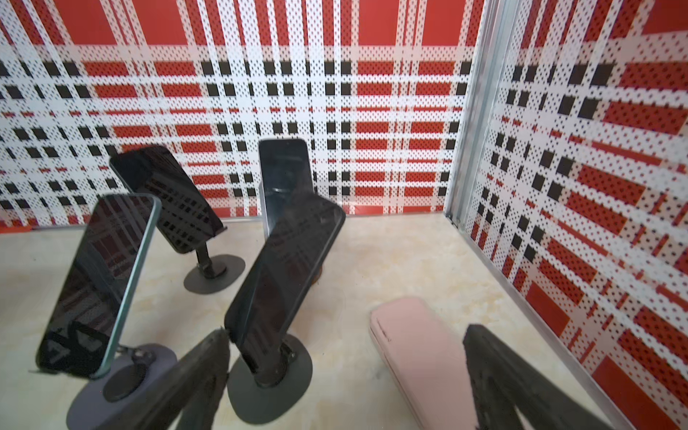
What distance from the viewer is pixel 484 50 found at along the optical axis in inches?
16.61

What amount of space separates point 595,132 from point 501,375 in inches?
13.87

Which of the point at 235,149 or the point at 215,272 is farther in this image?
the point at 235,149

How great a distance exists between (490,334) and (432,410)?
16.8 cm

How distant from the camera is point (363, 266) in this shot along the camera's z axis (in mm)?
400

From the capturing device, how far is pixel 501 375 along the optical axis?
0.074 metres

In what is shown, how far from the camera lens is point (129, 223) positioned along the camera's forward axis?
9.08 inches

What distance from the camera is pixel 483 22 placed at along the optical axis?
1.360 ft

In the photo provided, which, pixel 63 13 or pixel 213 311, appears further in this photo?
pixel 63 13

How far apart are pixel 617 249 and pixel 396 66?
1.325ft

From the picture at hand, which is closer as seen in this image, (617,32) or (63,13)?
(617,32)

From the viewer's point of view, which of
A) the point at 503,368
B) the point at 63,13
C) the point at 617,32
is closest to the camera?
the point at 503,368

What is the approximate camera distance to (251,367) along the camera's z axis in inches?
8.15

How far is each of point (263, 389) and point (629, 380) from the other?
0.389 meters

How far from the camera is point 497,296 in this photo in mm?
343

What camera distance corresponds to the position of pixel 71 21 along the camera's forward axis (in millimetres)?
389

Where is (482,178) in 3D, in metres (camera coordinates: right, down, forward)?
(0.288, -0.072, 0.500)

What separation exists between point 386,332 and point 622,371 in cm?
26.7

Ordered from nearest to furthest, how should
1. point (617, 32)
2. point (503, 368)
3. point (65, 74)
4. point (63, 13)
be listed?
point (503, 368) → point (617, 32) → point (63, 13) → point (65, 74)

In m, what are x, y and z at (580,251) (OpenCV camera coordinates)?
(0.301, 0.044, 0.306)

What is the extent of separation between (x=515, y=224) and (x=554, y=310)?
0.132 m

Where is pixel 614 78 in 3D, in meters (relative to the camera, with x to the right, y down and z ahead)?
(0.297, -0.141, 0.259)

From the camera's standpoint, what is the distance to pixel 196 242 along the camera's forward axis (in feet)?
1.133
